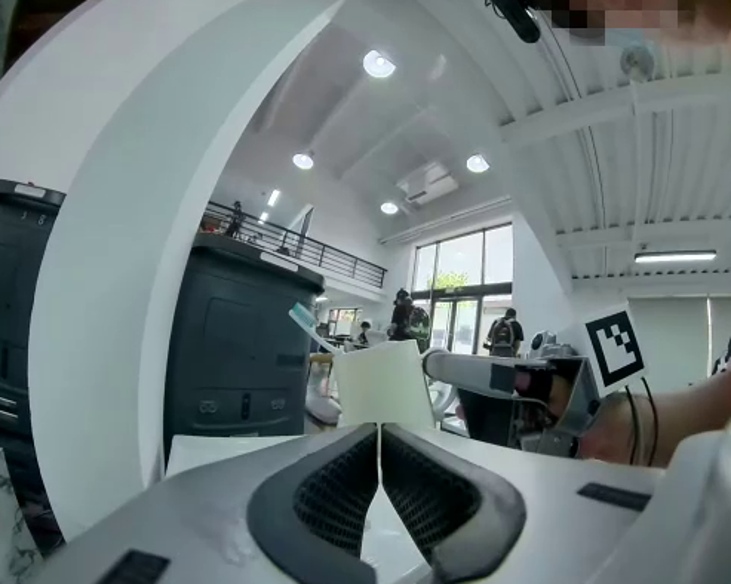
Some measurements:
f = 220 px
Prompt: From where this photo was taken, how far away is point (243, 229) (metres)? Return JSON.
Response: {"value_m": 5.544}

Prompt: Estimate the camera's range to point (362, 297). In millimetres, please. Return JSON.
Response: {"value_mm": 7201}

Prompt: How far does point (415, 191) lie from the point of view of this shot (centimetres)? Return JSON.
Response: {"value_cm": 547.6}

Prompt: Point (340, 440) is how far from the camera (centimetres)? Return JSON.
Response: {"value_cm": 8.5}

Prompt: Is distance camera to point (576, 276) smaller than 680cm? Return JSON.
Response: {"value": true}

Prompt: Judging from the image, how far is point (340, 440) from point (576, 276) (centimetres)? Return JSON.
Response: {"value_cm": 551.1}

